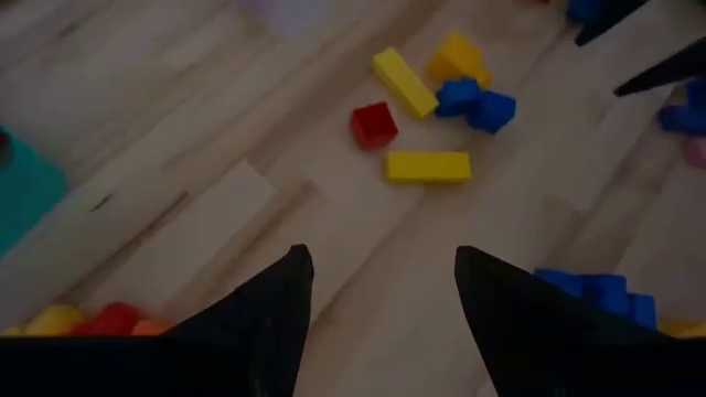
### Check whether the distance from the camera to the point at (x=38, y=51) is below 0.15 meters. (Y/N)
N

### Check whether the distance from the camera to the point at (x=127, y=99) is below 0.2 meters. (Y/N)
N

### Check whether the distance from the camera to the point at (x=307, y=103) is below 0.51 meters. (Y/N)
Y

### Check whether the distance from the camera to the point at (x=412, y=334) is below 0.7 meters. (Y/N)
Y

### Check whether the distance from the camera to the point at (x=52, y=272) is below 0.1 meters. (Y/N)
N

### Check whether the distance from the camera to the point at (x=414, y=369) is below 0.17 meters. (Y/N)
N

